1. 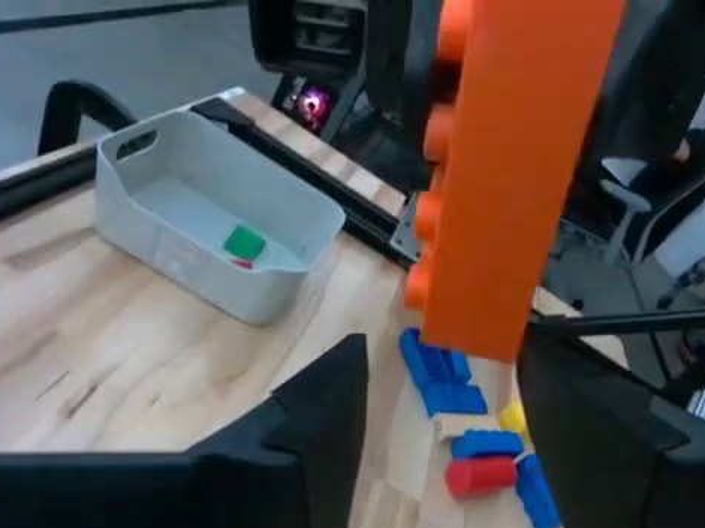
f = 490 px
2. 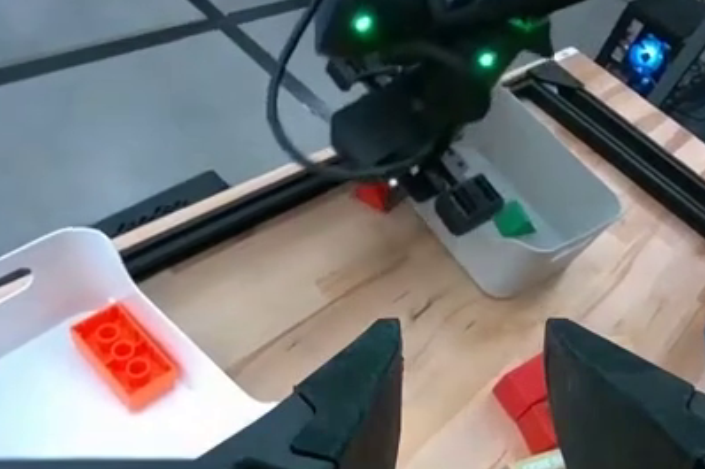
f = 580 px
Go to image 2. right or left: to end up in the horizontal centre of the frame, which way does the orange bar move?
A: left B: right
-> B
